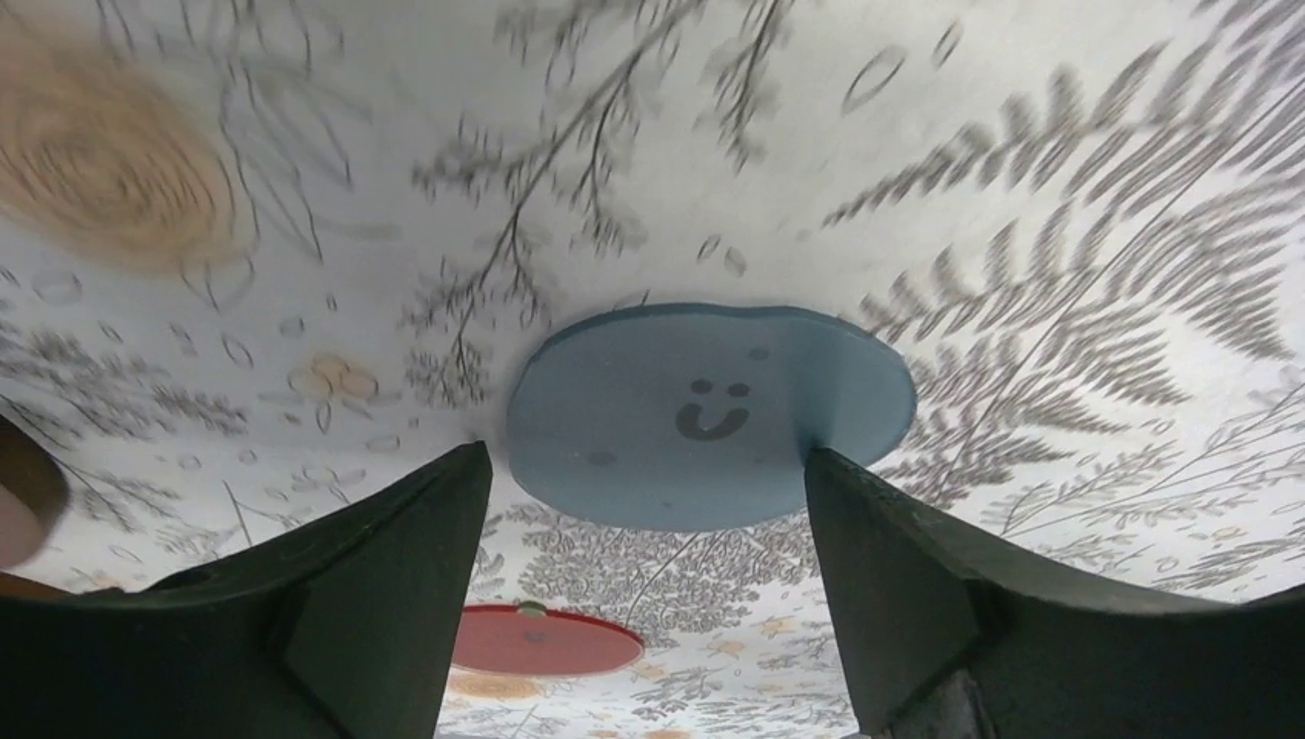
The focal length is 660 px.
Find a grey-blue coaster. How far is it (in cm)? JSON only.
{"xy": [677, 404], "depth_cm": 13.5}
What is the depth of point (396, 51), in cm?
8.1
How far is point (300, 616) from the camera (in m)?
0.07
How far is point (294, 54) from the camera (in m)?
0.08
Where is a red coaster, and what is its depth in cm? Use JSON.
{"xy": [519, 639], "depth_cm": 24.6}
